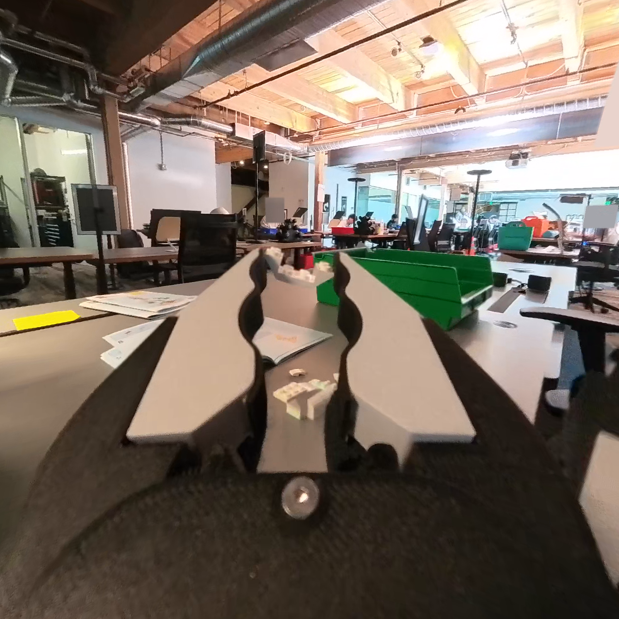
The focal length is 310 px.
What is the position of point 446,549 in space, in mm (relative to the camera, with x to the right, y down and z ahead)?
(20, 34, 48)

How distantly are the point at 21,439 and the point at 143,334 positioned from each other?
15.4cm

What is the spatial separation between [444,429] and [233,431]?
45mm

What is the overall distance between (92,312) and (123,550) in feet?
2.003

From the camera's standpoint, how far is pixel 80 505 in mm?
54

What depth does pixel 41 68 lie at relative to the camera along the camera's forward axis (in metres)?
3.850

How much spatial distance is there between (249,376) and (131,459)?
28mm

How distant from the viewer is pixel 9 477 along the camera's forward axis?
0.206m

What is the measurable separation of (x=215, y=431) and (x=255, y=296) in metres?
0.046

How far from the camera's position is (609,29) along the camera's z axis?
11.948ft

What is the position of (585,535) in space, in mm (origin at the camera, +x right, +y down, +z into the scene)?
(44, 36, 54)

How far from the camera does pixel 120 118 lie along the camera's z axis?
4.492 m

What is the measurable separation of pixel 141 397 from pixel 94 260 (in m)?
2.533

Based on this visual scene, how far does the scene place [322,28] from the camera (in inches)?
98.33

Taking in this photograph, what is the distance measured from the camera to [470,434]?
0.218 ft

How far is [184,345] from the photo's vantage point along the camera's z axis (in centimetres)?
8.4

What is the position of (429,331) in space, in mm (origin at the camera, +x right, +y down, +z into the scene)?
(34, 6, 91)

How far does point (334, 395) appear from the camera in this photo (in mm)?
298
